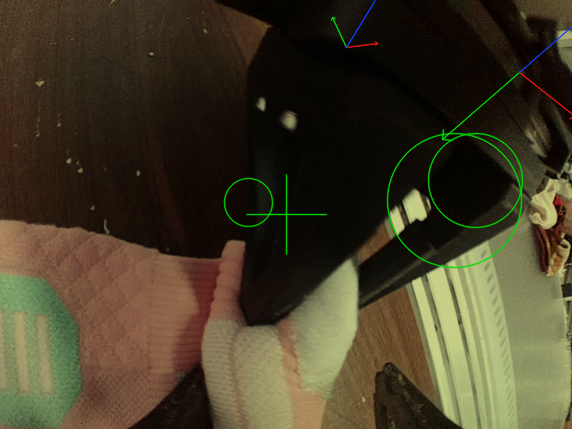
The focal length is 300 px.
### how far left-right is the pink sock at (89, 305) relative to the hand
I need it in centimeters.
6.4cm left, more or less.

